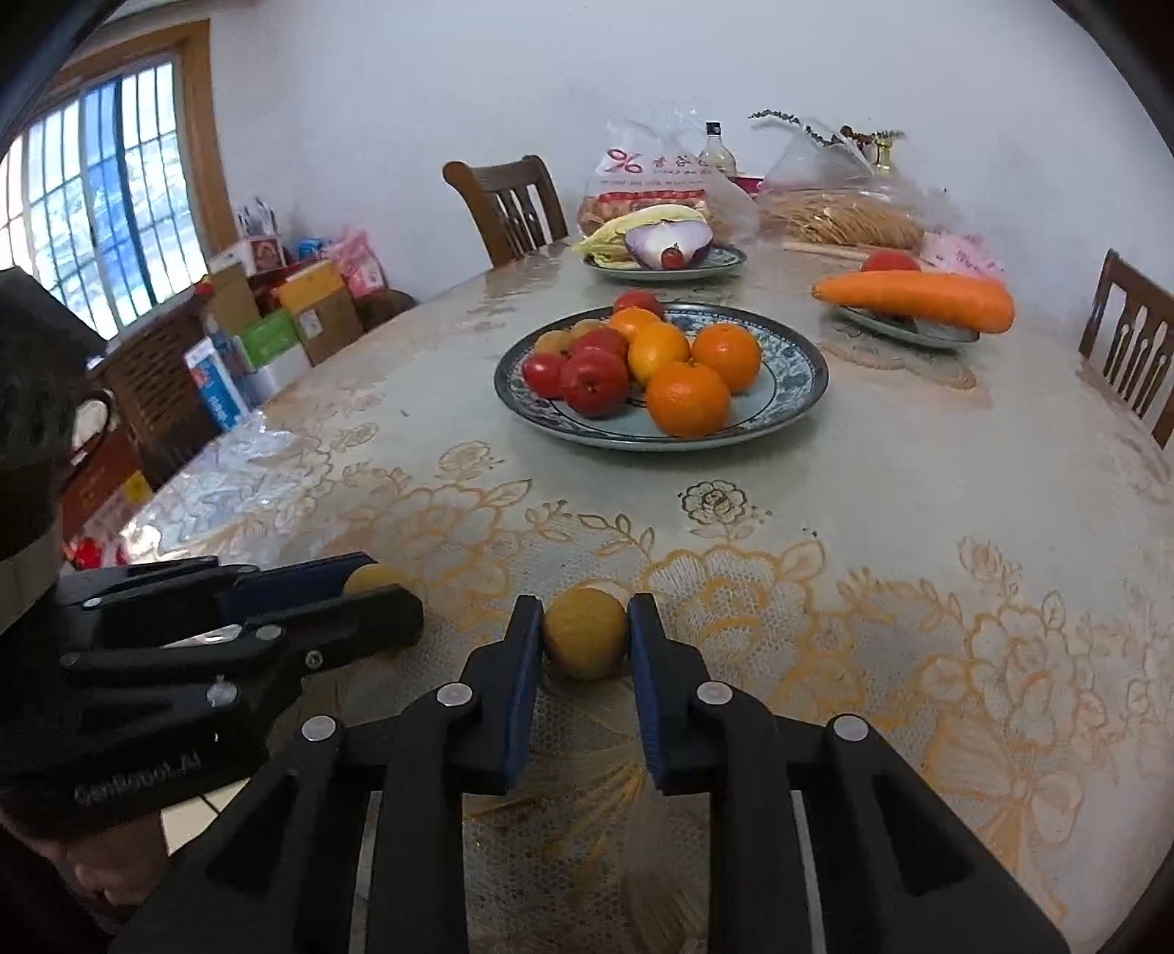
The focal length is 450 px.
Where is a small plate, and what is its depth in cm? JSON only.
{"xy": [939, 336], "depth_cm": 26.1}
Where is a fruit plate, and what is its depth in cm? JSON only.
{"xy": [789, 385], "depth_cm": 21.0}
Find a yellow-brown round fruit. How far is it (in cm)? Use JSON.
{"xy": [585, 624], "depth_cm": 10.6}
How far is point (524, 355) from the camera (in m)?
0.255
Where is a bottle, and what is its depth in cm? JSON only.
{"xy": [715, 153], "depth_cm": 68.3}
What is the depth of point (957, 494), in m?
0.150
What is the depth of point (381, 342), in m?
0.382
